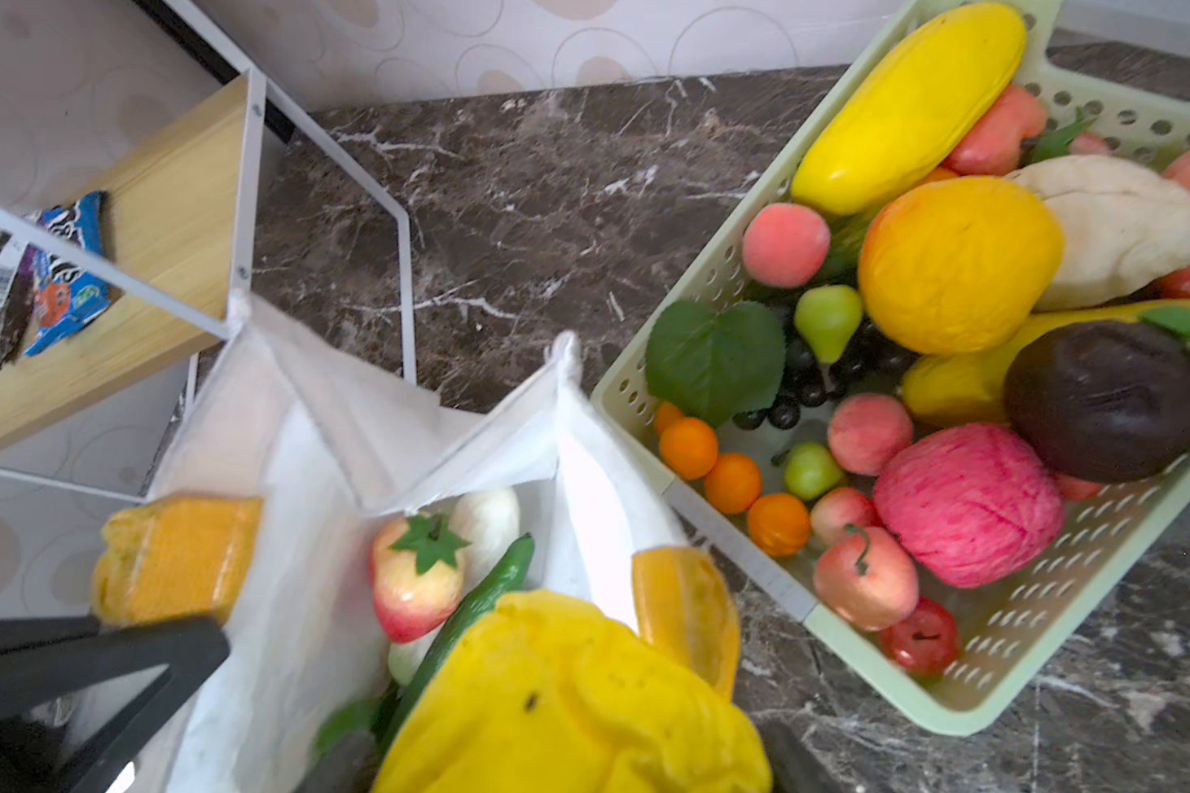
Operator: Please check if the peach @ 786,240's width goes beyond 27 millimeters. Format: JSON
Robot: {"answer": true}
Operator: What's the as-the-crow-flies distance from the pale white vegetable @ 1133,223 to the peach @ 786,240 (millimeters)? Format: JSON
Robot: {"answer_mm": 137}
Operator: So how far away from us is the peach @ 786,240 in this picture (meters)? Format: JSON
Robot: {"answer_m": 0.278}
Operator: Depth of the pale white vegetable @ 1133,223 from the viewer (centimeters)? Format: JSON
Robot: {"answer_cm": 23.2}
